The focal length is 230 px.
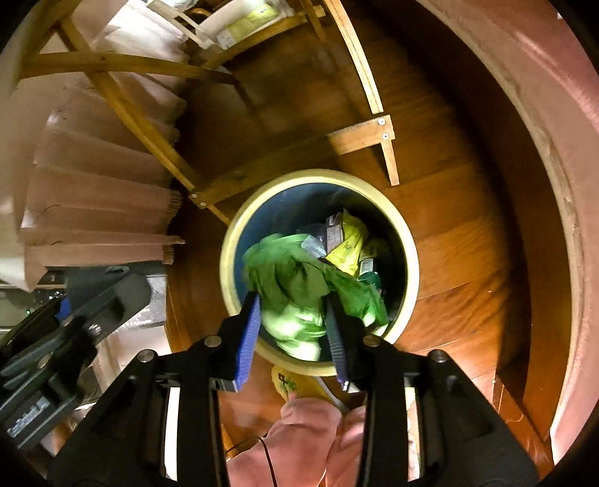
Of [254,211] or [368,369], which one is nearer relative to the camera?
[368,369]

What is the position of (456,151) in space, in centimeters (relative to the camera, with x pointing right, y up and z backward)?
(34.4, 18.0, -37.6)

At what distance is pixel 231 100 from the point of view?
24.60 inches

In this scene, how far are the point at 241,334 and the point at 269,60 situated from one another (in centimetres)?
79.5

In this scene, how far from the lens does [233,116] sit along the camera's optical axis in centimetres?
61.4

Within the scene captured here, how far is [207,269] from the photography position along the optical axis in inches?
23.13

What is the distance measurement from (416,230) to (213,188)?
39.8 centimetres

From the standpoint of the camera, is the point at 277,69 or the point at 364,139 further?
the point at 277,69

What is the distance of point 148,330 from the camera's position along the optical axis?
508 millimetres

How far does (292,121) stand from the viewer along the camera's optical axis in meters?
0.537

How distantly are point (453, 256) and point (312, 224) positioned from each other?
29.3cm

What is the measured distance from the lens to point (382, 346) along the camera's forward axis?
0.076 m

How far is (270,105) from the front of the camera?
22.30 inches

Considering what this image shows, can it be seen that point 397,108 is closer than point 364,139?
No

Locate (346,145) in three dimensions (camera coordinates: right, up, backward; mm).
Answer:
(78, 137, -325)

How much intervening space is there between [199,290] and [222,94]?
63.8cm

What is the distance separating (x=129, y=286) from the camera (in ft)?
1.625
